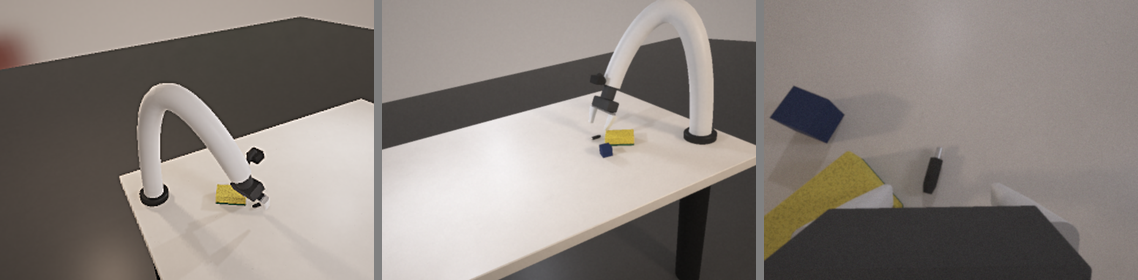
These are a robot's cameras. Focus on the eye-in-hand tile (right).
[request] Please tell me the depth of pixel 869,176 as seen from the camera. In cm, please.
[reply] Estimated at 14.2 centimetres.
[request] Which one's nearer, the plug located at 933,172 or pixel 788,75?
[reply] the plug located at 933,172
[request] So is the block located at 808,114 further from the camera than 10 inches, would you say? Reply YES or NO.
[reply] NO
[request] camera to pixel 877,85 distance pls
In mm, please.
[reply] It's about 196 millimetres away.
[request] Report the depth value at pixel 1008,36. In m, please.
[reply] I'd say 0.227 metres.
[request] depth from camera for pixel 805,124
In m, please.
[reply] Maybe 0.149 metres.
